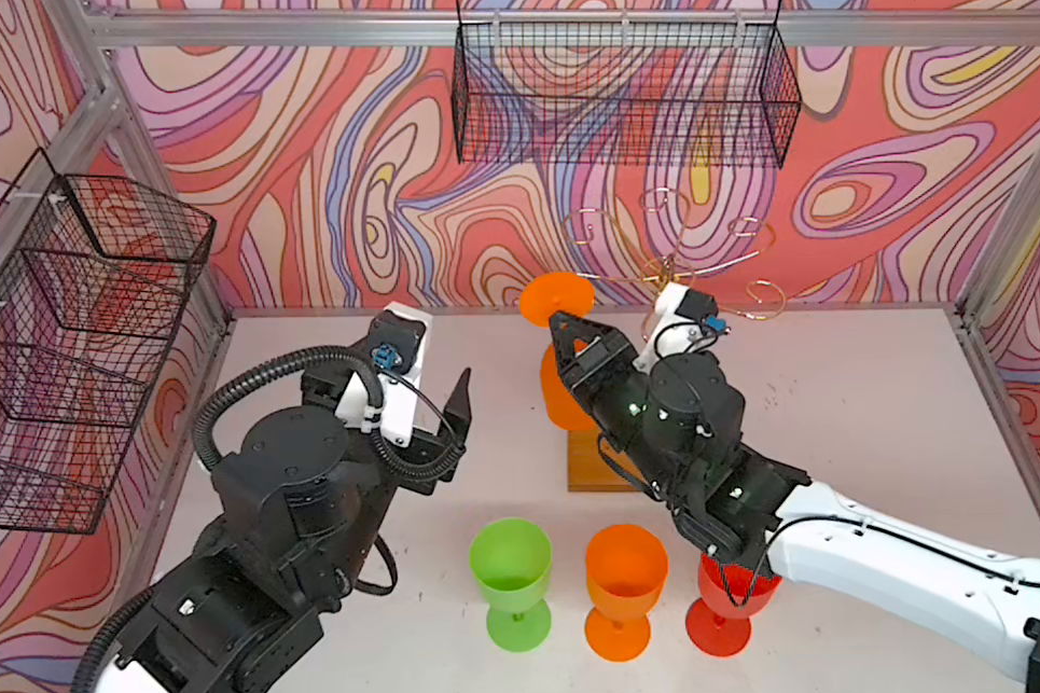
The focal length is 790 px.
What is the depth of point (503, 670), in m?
0.883
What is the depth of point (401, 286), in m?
1.240
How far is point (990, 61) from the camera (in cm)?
99.7
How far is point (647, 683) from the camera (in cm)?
87.1
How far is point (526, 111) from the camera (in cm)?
104.6
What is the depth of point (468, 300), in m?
1.265
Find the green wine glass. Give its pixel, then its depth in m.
(514, 559), 0.838 m
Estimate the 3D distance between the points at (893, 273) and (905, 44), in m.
0.379
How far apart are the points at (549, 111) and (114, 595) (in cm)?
82.6
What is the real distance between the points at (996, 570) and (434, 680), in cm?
61.1
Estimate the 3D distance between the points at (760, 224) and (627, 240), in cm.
20.0
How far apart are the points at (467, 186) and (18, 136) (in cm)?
52.2
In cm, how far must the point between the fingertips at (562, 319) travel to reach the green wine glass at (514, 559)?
26.8
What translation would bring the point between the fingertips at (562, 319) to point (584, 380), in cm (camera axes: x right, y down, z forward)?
1.9, 5.9, -9.1
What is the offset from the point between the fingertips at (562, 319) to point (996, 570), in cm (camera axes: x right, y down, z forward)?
26.8, 17.7, -26.0
